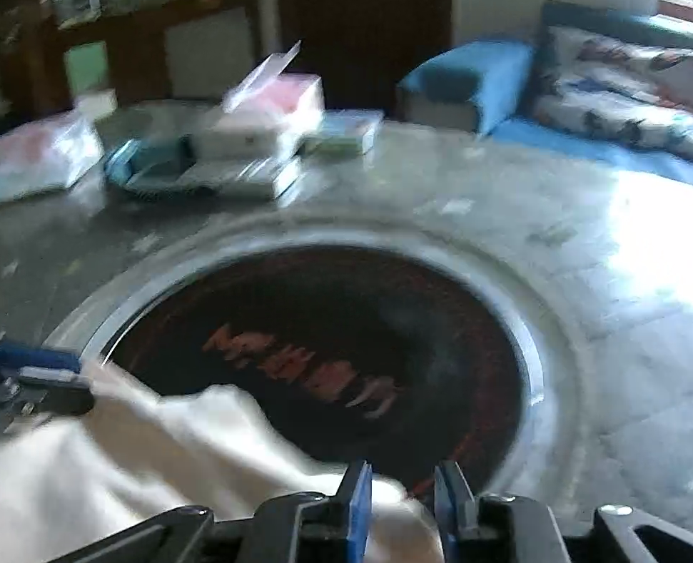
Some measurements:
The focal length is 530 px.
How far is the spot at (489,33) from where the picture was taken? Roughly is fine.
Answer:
188 cm
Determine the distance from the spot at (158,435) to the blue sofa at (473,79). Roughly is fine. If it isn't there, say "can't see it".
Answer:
126 cm
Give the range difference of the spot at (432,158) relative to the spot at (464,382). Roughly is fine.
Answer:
22 cm
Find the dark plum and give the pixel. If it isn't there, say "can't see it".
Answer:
can't see it
